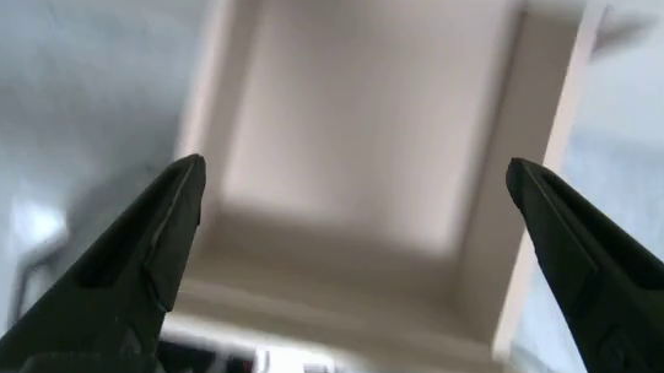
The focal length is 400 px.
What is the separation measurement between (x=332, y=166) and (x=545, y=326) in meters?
0.70

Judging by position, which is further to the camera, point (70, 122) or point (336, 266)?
point (70, 122)

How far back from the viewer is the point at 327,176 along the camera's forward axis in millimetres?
525

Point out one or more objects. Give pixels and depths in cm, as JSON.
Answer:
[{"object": "pulled-out pale drawer", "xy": [368, 117], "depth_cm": 51.4}]

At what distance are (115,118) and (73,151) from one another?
123mm

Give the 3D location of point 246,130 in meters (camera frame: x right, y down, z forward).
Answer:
(-0.110, -0.072, 0.519)

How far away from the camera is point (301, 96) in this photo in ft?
1.67

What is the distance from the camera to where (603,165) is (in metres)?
0.89

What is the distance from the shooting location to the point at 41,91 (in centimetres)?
88.7

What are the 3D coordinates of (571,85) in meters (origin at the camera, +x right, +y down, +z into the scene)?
(0.222, -0.094, 0.374)

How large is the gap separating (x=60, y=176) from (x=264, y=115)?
65.4 centimetres

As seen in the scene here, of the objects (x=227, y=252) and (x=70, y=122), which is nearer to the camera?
(x=227, y=252)

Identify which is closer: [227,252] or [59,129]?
[227,252]

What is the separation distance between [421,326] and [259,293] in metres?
0.19

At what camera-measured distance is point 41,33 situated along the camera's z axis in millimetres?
875

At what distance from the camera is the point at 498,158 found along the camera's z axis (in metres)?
0.49

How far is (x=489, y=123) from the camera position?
1.734 ft

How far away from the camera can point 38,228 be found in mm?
925
